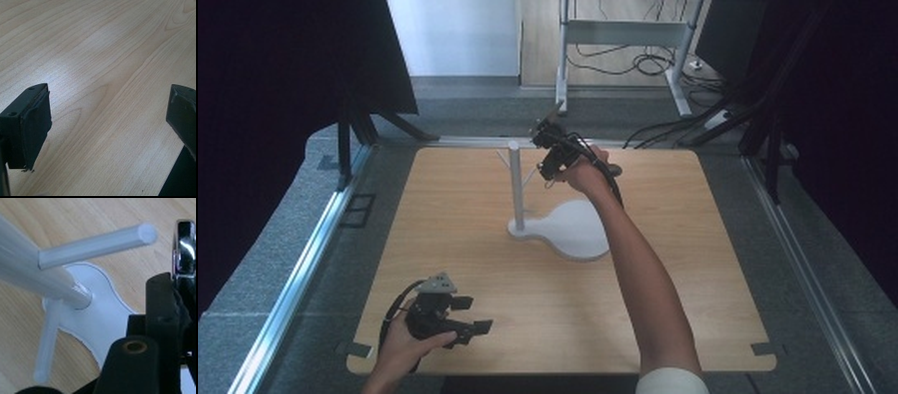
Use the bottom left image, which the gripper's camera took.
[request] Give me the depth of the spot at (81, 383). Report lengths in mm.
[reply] 257
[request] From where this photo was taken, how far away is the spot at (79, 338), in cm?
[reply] 24.9
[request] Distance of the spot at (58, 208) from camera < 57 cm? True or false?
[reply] True
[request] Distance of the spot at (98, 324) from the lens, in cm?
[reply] 24.9
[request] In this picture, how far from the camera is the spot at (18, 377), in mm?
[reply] 266
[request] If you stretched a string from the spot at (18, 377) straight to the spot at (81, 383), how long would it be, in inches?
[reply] 2.0
